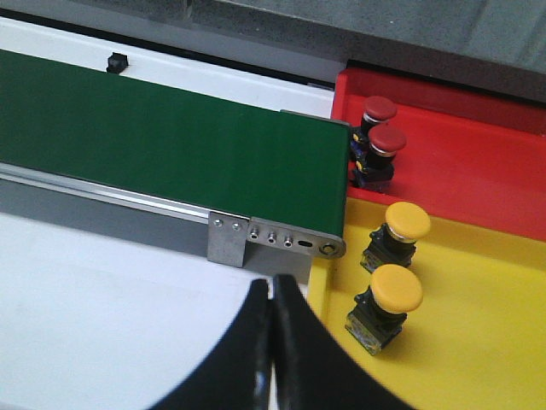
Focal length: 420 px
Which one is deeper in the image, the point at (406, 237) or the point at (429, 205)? the point at (429, 205)
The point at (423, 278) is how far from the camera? 40.5 cm
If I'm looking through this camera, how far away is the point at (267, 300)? 9.8 cm
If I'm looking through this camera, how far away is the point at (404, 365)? 34.4 cm
